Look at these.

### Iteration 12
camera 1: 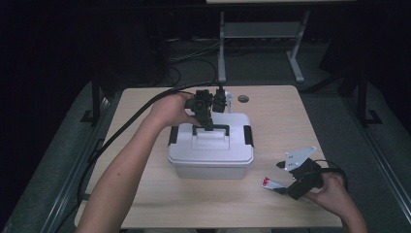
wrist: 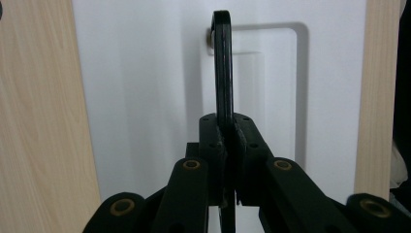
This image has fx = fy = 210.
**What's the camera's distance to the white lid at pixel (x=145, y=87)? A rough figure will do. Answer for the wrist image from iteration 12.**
Around 28 cm.

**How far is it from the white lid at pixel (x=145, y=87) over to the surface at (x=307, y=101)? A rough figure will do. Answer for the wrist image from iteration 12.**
Around 21 cm.


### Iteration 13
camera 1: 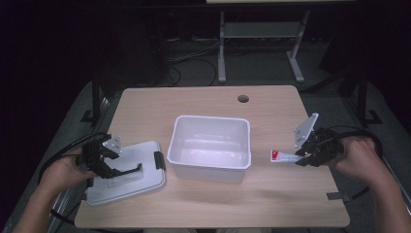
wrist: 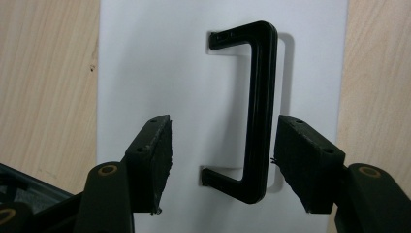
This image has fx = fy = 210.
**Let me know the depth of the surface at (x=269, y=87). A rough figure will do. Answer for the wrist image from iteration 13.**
Around 12 cm.

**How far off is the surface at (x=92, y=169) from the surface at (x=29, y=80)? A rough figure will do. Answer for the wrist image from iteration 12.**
Around 15 cm.

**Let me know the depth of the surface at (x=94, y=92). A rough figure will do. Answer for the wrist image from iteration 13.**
Around 19 cm.

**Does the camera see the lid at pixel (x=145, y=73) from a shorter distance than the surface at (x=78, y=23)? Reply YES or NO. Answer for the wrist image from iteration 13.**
YES.

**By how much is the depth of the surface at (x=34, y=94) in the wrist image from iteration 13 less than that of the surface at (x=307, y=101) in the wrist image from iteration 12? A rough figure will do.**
7 cm.

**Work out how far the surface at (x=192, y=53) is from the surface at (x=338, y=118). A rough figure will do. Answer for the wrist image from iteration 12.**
Around 21 cm.

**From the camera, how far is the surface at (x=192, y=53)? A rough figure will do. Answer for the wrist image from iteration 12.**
Around 26 cm.

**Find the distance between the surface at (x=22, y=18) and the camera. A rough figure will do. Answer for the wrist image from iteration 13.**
Around 19 cm.

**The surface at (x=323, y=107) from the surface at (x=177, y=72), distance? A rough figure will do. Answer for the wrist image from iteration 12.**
Around 19 cm.

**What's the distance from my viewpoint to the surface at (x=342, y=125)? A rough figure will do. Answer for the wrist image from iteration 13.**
Around 17 cm.

